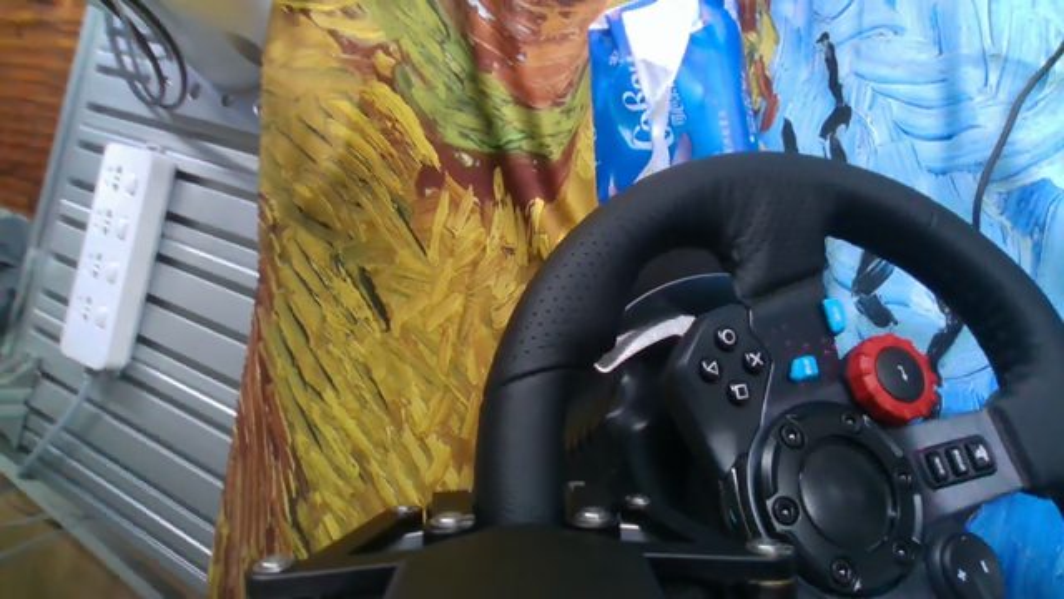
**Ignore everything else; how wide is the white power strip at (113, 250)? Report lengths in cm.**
6.5 cm

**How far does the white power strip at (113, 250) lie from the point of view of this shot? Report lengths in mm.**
658 mm

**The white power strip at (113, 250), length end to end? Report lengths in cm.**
19.7 cm

